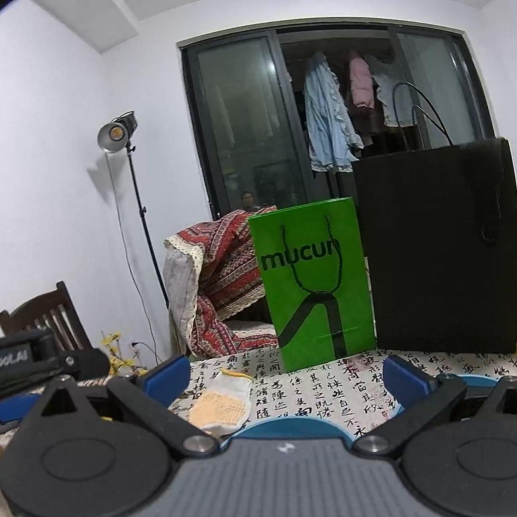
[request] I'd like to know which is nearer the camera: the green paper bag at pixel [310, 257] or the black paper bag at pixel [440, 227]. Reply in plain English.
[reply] The black paper bag is the nearer one.
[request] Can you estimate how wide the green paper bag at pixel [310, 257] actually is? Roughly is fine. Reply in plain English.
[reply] Around 7 in, I'd say.
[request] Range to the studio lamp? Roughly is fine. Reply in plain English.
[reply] Depth: 51 in.
